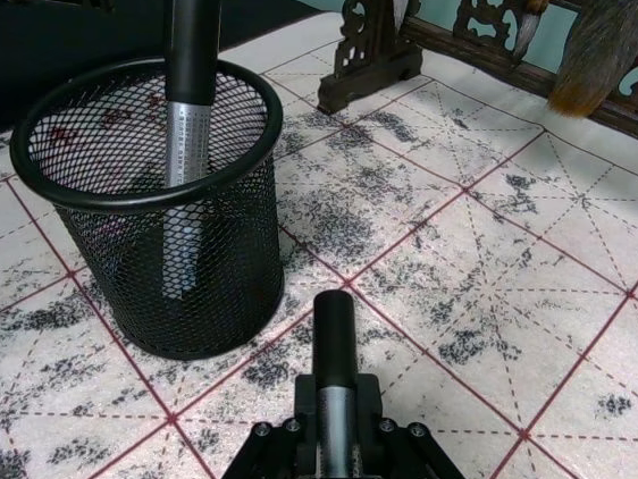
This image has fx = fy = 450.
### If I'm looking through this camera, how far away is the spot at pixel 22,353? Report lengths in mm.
That's 195 mm.

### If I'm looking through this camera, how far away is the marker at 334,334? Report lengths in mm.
That's 167 mm.

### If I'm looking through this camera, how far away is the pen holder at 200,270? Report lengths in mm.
That's 158 mm.

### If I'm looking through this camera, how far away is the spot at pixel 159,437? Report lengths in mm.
That's 173 mm.

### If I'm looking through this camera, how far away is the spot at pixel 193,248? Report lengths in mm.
That's 149 mm.

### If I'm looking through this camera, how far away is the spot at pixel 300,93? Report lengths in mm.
That's 347 mm.

